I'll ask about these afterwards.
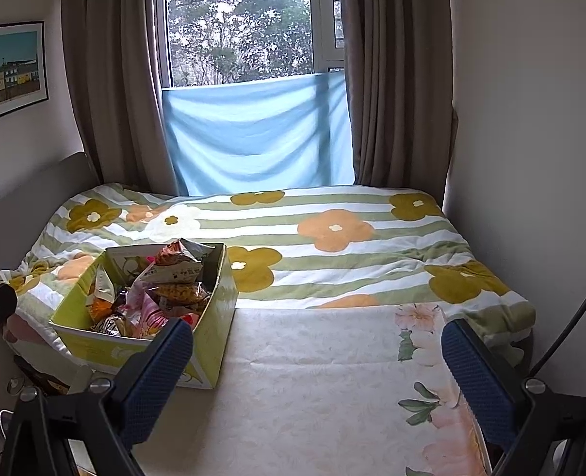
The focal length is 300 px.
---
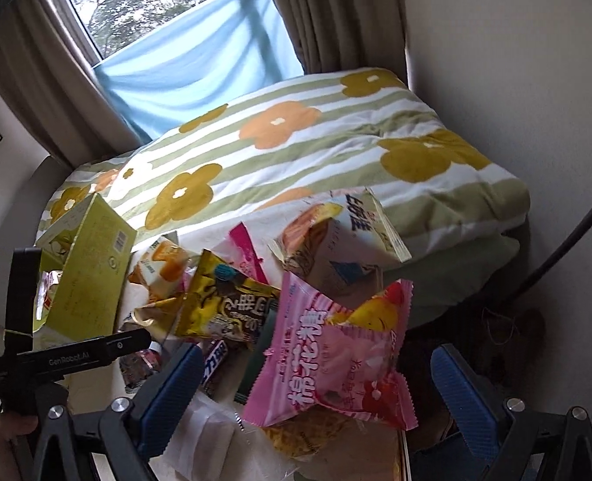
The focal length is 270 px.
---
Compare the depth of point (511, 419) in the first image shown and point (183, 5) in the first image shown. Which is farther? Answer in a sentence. Point (183, 5) in the first image shown lies farther out.
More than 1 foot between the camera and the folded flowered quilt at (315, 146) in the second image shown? Yes
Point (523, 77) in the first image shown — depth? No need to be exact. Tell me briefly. 2 feet.
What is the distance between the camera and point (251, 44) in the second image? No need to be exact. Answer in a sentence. Point (251, 44) in the second image sits about 4 feet away.
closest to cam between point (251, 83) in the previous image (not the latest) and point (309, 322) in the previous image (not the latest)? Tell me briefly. Point (309, 322) in the previous image (not the latest), it seems.
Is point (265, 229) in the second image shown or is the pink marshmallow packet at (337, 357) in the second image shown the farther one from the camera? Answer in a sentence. That's point (265, 229) in the second image shown.
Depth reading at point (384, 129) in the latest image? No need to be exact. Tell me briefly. Roughly 2 feet.
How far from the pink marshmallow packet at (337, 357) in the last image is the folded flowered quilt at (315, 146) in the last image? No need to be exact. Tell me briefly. 2 feet or so.
